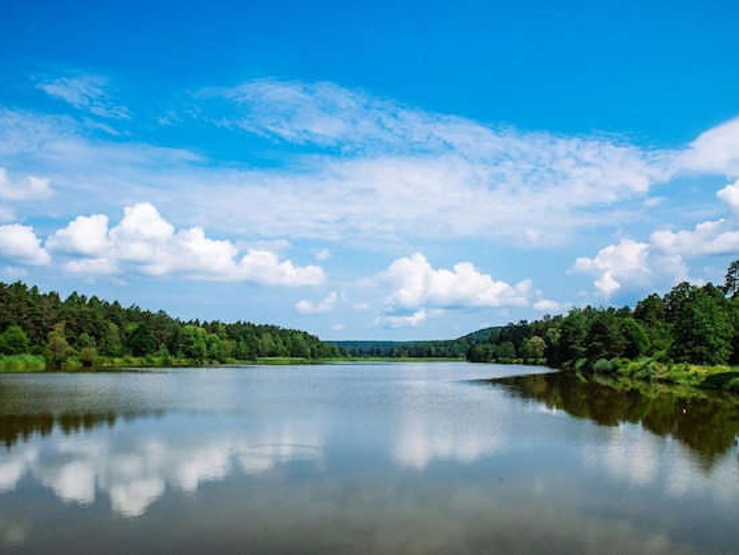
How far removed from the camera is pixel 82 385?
4469cm

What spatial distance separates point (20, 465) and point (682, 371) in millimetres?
55156

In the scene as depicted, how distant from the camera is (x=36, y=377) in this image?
5444 cm

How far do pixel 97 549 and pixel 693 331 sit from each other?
200 feet

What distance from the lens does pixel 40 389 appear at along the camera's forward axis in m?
39.8

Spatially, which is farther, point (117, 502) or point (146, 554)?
point (117, 502)

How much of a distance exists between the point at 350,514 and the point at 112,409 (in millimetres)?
21015

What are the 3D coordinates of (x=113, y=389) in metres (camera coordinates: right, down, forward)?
(-17.81, 7.80, 41.91)

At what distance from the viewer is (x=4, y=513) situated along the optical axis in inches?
457

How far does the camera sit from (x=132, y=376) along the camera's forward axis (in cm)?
6100

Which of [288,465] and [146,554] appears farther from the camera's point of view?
[288,465]

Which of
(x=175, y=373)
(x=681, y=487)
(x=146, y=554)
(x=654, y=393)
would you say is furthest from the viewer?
(x=175, y=373)

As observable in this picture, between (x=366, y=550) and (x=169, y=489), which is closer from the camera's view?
(x=366, y=550)

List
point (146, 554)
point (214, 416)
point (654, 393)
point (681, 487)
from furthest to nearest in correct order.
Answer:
point (654, 393), point (214, 416), point (681, 487), point (146, 554)

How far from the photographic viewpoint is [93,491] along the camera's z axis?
13.3 metres

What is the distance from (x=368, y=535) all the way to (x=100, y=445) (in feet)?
38.9

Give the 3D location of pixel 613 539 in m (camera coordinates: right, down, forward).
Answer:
(4.33, 4.66, 10.93)

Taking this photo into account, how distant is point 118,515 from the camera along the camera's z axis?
38.1 feet

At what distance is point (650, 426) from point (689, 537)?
1614cm

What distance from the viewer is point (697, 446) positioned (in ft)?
68.7

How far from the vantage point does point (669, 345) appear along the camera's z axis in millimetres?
74378

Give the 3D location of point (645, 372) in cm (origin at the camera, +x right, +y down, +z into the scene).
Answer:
(2980, 1025, 6659)

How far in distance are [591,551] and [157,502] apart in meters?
8.44
